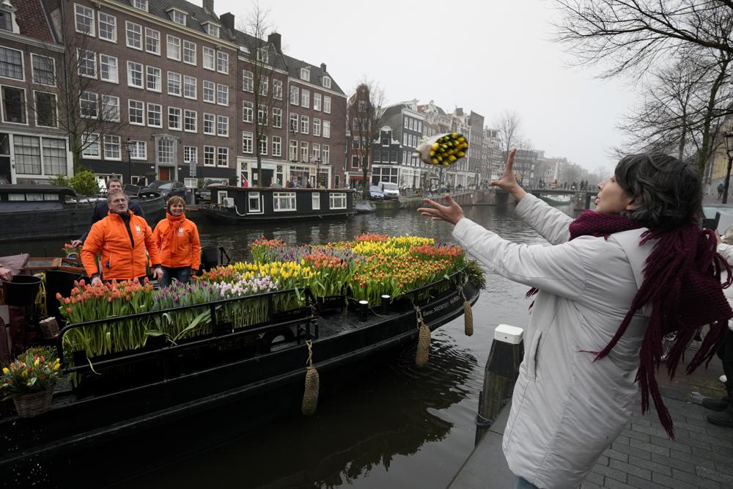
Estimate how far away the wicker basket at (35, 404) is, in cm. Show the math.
Edges: (13, 403), (53, 395)
True size ≈ 29.0 cm
Apparent size = √((53 - 13)² + (403 - 395)²) = 41 px
Focal length ≈ 430 px
Distance = focal length · true size / apparent size = 430 · 29.0 / 41 = 304.1 cm
